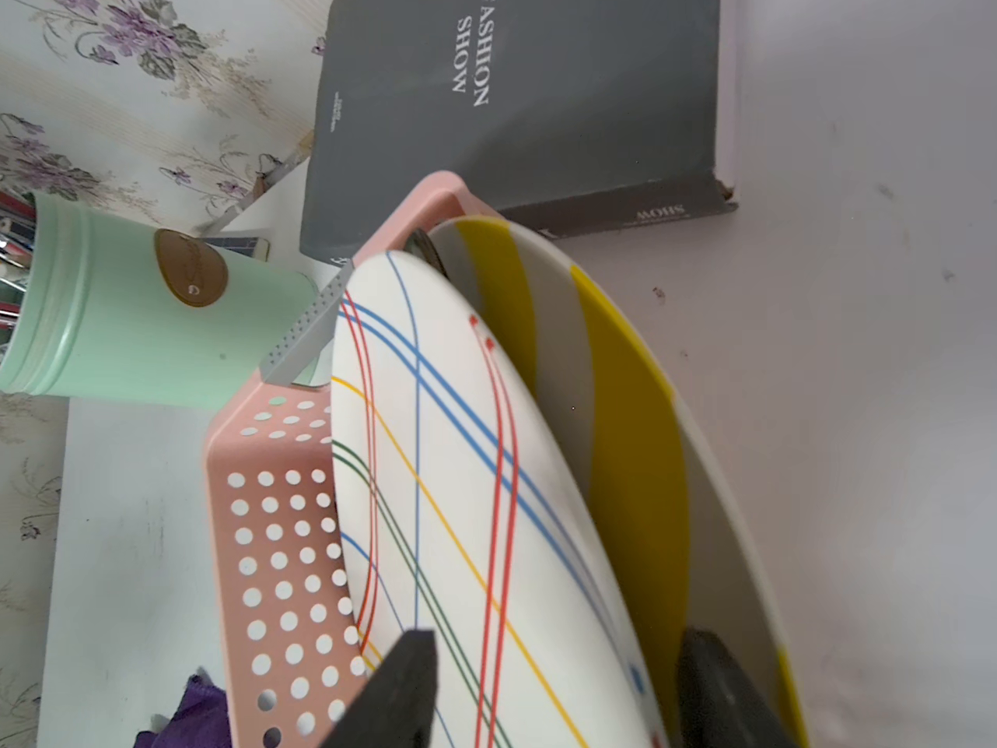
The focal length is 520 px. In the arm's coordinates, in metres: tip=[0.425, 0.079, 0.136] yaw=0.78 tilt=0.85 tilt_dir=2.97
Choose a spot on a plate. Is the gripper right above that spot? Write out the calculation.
Plate: at (477, 560)
Going straight down, the gripper lands at: (550, 659)
Error right in the picture ~ -0.033 m
Error up in the picture ~ 0.010 m
Picture right, in the arm's axes = (cos(yaw), sin(yaw)) = (cos(0.78), sin(0.78)) = (0.711, 0.703)
Picture up, in the arm's axes = (-sin(yaw), cos(yaw)) = (-0.703, 0.711)
Move = error right * picture right + error up * picture up = -0.033 * (0.711, 0.703) + 0.010 * (-0.703, 0.711) = (-0.030, -0.016) m
Target = tip + move = (0.425, 0.079) + (-0.030, -0.016) = (0.395, 0.063) m
Length of the move = sqrt((-0.030)**2 + (-0.016)**2) = 0.034 m
Lined up (within 0.02 m)? 0.034 >= 0.02, so no
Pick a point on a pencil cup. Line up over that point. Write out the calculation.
Pencil cup: at (151, 316)
Going straight down, the gripper lands at: (550, 659)
Error right in the picture ~ -0.293 m
Error up in the picture ~ 0.111 m
Picture right, in the arm's axes = (cos(yaw), sin(yaw)) = (cos(0.78), sin(0.78)) = (0.711, 0.703)
Picture up, in the arm's axes = (-sin(yaw), cos(yaw)) = (-0.703, 0.711)
Move = error right * picture right + error up * picture up = -0.293 * (0.711, 0.703) + 0.111 * (-0.703, 0.711) = (-0.286, -0.127) m
Target = tip + move = (0.425, 0.079) + (-0.286, -0.127) = (0.139, -0.048) m
Length of the move = sqrt((-0.286)**2 + (-0.127)**2) = 0.313 m
Lined up before moving (within 0.02 m)? 0.313 >= 0.02, so no
